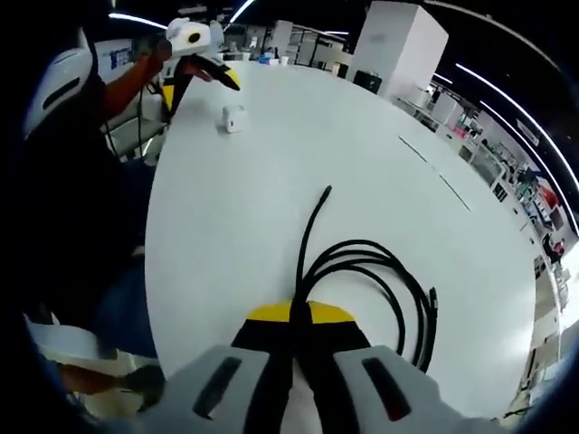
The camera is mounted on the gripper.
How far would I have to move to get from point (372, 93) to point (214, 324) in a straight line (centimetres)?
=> 143.5 centimeters
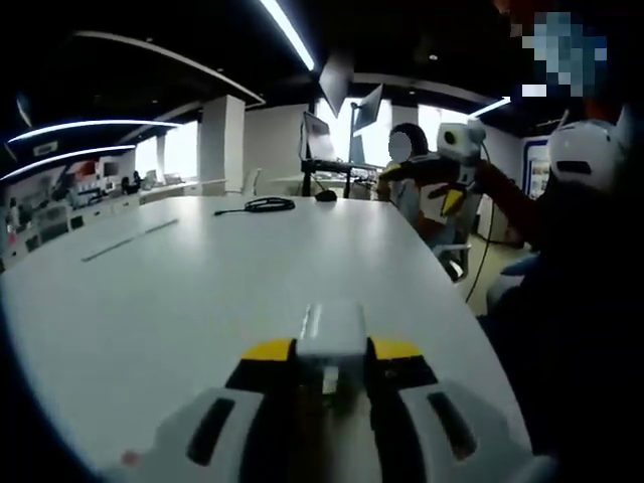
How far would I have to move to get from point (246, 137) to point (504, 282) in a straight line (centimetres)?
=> 576.9 centimeters
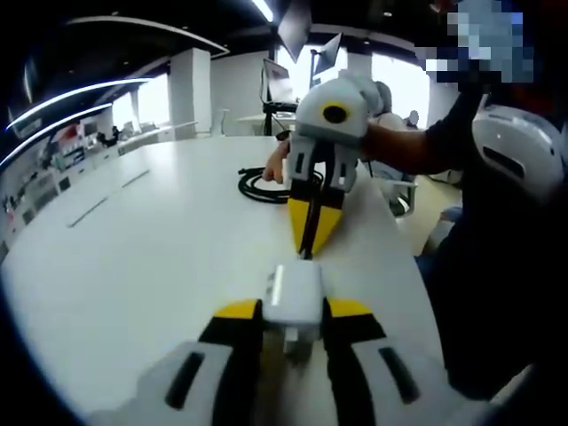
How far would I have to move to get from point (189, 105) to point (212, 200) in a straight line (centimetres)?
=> 433.8 centimeters
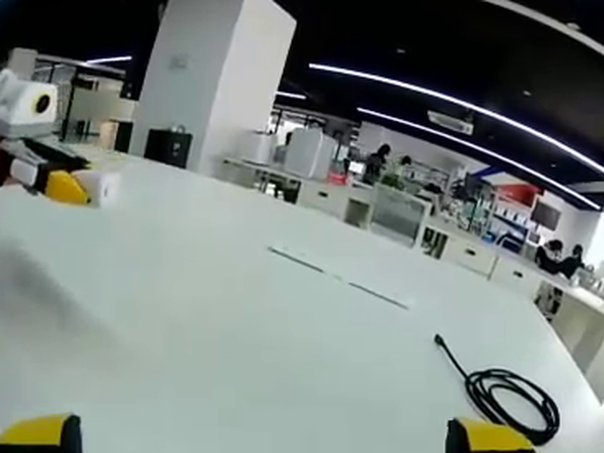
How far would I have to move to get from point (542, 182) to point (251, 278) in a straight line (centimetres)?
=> 706.1 centimeters
